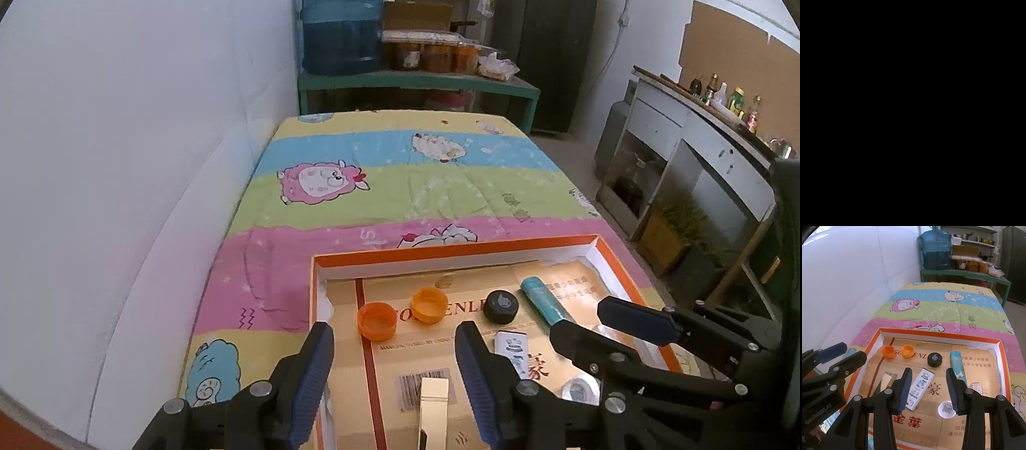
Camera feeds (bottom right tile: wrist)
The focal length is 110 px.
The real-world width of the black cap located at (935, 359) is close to 2.9 centimeters.
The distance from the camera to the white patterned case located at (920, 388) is 17.0 centimeters.
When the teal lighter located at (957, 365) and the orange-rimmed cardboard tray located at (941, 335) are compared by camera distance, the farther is the orange-rimmed cardboard tray.
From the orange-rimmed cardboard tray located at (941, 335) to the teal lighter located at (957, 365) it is 7.5 centimeters.
